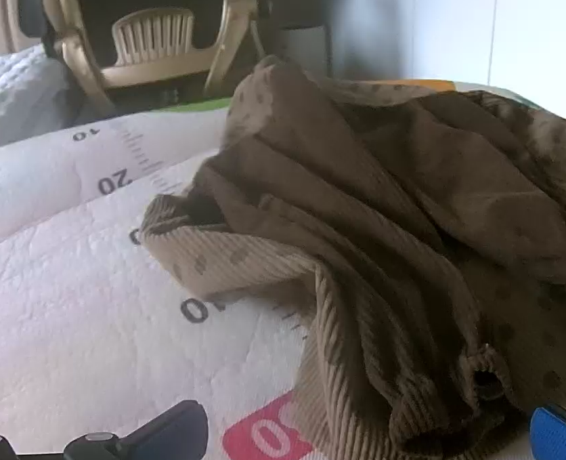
[request] What's the as-the-crow-flies distance from the spot at pixel x=180, y=17 to the spot at pixel x=45, y=322?
A) 58.0 cm
B) 35.0 cm
C) 96.1 cm
[reply] C
[request] What's the as-the-crow-flies distance from the spot at pixel x=127, y=288 to the spot at pixel x=378, y=36?
A) 15.3 cm
B) 67.1 cm
C) 32.1 cm
D) 140.5 cm
[reply] D
[request] What's the as-the-crow-flies distance from the spot at pixel x=425, y=168 to the spot at pixel x=4, y=95?
A) 84.8 cm
B) 186.2 cm
C) 409.0 cm
D) 38.6 cm
[reply] A
[request] Work out how far the spot at pixel x=4, y=95 is from the camera's viewpoint.
A) 84.6 cm
B) 129.4 cm
C) 55.4 cm
D) 197.8 cm
[reply] A
[request] For this image, determine the depth of the spot at pixel x=45, y=322.
A) 18.5 cm
B) 50.4 cm
C) 30.5 cm
[reply] C
[request] What's the range from the camera to the spot at pixel x=127, y=288?
A) 32.0 cm
B) 21.5 cm
C) 47.5 cm
D) 70.7 cm
[reply] A
[request] Check: the spot at pixel x=425, y=168 nearer than 20 cm to camera?
A) Yes
B) No
[reply] B
